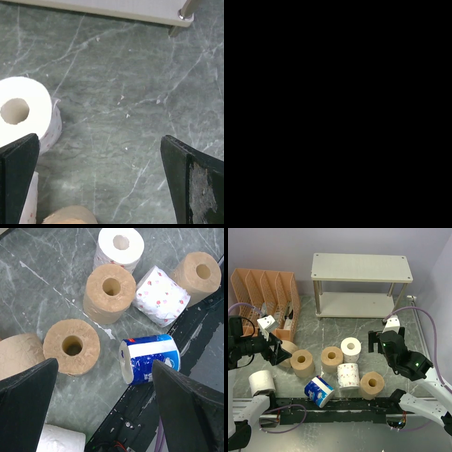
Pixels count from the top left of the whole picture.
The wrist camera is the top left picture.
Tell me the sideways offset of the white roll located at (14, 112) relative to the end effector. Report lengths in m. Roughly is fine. left 0.14
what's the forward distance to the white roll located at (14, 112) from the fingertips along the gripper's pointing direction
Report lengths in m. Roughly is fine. 0.12
